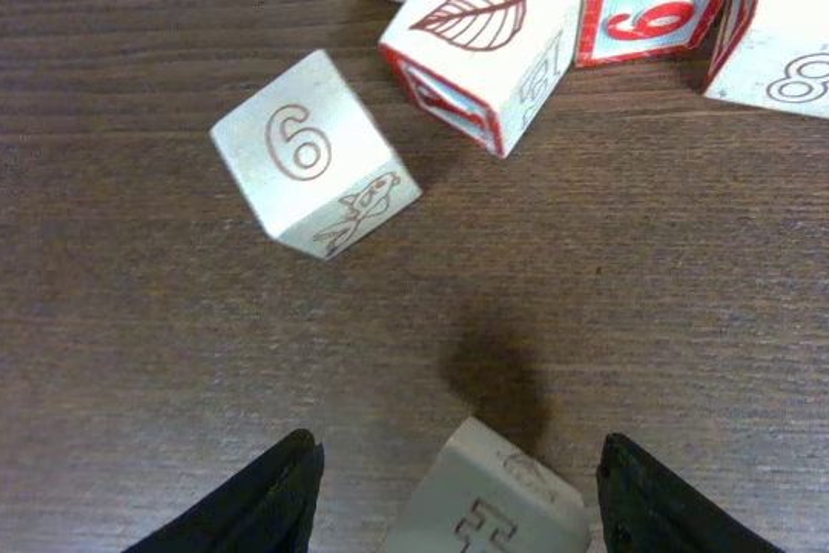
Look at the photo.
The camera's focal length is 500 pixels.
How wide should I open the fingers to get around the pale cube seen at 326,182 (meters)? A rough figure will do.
Maybe 0.03 m.

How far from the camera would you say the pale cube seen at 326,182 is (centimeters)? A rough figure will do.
Close to 10 cm.

